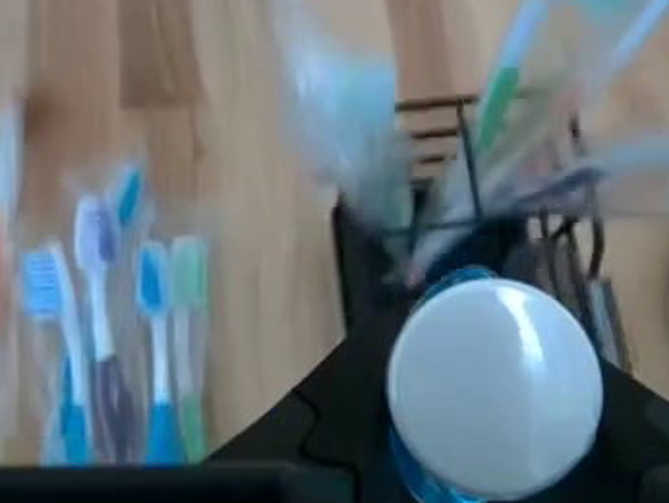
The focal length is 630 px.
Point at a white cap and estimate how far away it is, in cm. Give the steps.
Location: (495, 366)
Endpoints: (417, 310), (573, 465)
Apparent span = √((573 − 417)² + (465 − 310)²) = 220 px
Actual span ≈ 2.3 cm
Depth = focal length × actual span / apparent span = 630 × 2.3 / 220 = 6.6 cm
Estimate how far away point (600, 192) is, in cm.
15.9
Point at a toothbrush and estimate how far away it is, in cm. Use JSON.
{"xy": [49, 277], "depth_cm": 24.5}
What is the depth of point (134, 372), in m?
0.248
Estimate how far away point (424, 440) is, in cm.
6.6
